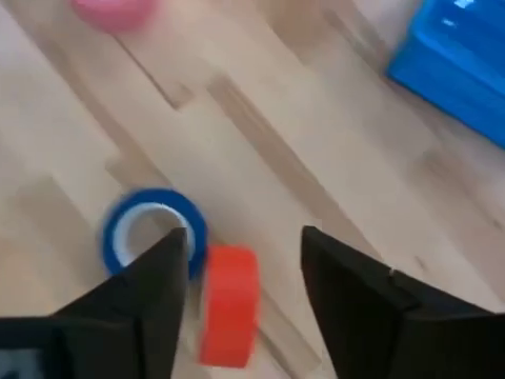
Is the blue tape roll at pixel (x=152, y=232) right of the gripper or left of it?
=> Left.
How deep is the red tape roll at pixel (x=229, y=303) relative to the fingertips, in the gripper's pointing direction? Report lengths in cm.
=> 3.5 cm.
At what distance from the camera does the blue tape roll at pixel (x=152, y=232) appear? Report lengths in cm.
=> 21.5 cm.
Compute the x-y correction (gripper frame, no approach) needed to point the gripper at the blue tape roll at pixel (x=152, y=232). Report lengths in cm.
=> Left 5.4 cm, then down 4.5 cm.
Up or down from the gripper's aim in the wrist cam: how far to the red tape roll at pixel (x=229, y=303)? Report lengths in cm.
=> Down 5.0 cm.
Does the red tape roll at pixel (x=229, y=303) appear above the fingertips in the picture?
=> No.
